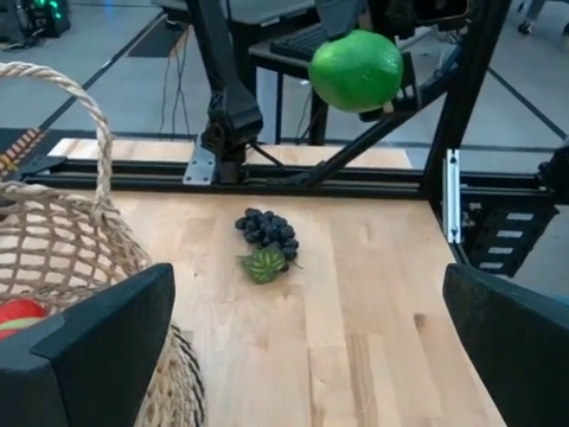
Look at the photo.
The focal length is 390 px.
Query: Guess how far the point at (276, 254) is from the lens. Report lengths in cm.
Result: 52.4
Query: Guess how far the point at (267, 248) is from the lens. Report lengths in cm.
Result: 52.8
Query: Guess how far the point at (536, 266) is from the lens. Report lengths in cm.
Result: 178.9
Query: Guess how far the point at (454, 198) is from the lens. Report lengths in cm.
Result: 62.6
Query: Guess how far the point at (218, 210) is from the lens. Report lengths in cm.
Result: 65.0
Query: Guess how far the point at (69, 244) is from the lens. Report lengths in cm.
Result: 42.8
